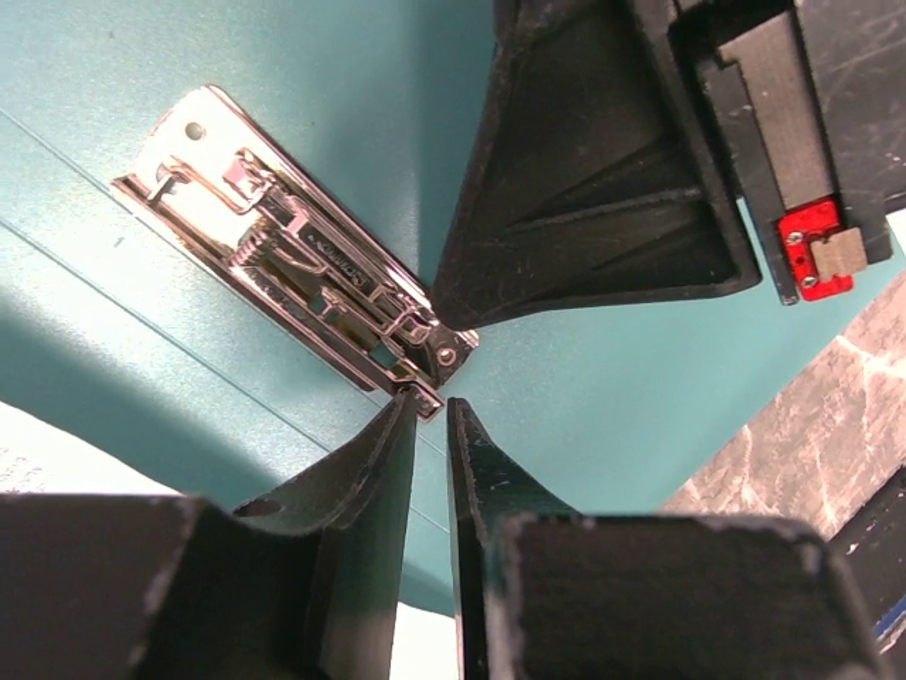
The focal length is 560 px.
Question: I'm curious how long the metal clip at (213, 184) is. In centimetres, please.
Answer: 10 centimetres

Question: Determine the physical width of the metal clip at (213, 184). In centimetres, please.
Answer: 3 centimetres

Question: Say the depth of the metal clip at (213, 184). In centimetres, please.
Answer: 13 centimetres

